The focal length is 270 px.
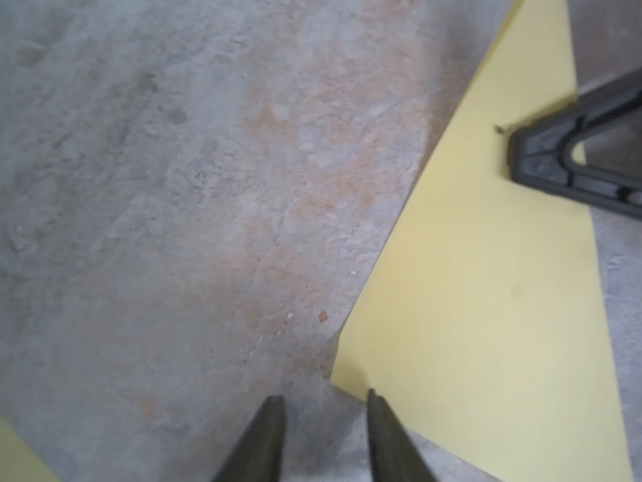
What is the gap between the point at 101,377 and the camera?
3.45 inches

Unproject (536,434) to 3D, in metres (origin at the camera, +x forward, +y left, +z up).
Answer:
(0.101, -0.085, -0.071)

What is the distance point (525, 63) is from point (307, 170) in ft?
0.284

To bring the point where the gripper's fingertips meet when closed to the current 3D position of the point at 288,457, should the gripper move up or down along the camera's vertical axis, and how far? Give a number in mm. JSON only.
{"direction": "down", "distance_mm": 18}

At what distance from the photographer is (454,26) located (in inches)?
3.74

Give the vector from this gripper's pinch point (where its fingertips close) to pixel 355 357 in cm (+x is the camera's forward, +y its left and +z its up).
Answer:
(0.2, -1.0, 1.5)

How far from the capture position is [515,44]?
0.096 metres

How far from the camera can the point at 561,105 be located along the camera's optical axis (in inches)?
3.84

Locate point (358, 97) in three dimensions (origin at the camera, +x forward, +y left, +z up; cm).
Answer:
(9.3, -1.3, 4.6)

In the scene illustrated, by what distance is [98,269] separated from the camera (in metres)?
0.087

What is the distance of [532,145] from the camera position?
9.1 cm

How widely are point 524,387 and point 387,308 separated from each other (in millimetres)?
63

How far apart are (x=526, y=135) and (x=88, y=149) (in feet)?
0.466

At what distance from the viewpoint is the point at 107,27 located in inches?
3.39

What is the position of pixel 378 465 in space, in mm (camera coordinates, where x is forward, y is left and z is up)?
(72, -16, -58)

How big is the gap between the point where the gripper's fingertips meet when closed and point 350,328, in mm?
26

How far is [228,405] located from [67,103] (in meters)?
0.103

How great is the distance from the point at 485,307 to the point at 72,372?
0.143 m

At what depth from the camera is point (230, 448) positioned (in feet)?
0.300

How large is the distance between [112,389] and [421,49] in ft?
0.489

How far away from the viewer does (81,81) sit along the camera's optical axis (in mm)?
86

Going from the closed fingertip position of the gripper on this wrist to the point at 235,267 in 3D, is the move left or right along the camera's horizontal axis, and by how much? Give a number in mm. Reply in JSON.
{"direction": "left", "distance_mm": 31}
